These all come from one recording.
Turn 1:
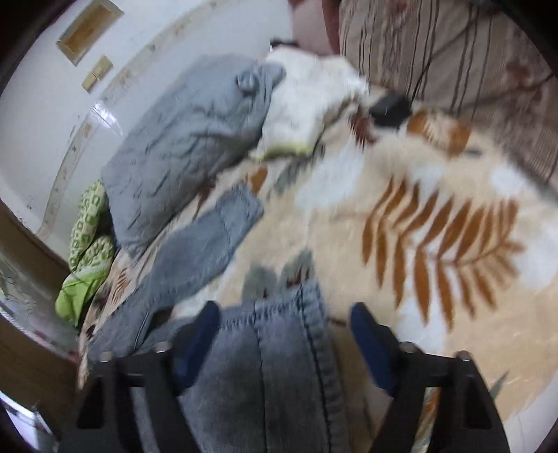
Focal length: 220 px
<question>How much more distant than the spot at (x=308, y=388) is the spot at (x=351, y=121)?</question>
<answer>Around 18.8 cm deeper.</answer>
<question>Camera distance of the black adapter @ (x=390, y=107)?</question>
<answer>The camera is 23.2 cm from the black adapter @ (x=390, y=107).</answer>
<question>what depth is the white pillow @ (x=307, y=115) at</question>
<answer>That's 30.3 cm.</answer>
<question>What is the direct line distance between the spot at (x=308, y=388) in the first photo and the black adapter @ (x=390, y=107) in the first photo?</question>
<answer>About 34.4 cm apart.</answer>
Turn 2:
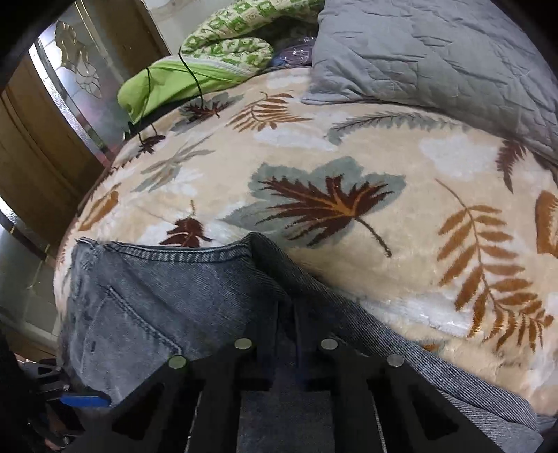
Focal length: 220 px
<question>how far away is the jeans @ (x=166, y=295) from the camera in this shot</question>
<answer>14.5 cm or so.</answer>
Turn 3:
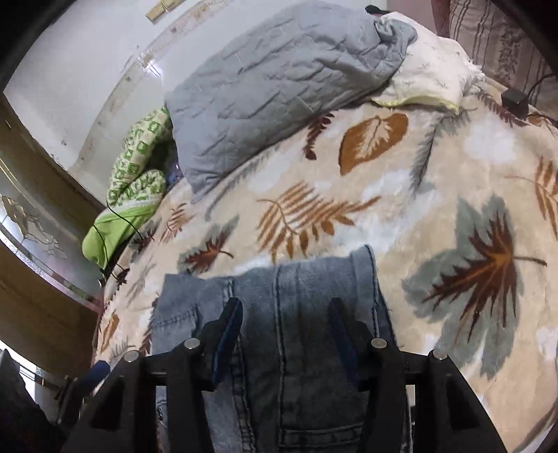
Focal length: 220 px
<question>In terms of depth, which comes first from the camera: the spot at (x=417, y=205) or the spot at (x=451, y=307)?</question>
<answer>That would be the spot at (x=451, y=307).</answer>
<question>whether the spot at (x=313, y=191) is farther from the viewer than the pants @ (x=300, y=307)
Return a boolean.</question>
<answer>True</answer>
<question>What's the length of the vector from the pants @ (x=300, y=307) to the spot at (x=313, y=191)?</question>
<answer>About 18.6 cm, straight-line.</answer>
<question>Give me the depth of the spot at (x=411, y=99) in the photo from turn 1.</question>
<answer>Somewhere near 24.7 cm.</answer>
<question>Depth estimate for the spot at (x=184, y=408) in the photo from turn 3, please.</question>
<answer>It's about 4.3 cm away.</answer>
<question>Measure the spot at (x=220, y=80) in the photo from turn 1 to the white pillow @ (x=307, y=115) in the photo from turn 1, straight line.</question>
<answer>Estimated: 24.2 cm.</answer>
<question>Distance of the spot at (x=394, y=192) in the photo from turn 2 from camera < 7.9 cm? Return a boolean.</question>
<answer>False</answer>
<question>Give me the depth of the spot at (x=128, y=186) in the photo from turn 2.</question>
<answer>The camera is 30.8 cm from the spot at (x=128, y=186) in the photo from turn 2.</answer>
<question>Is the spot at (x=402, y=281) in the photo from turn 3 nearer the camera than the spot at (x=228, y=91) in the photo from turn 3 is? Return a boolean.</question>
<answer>True</answer>
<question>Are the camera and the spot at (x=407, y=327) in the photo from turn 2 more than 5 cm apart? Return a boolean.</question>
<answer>True</answer>
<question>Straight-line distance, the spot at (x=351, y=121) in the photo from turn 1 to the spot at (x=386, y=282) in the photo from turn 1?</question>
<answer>Around 29.1 cm.</answer>
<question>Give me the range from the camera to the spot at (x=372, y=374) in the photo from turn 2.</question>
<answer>Its depth is about 6.2 cm.</answer>
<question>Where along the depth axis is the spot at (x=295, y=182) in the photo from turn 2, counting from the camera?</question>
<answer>It's 20.4 cm away.</answer>
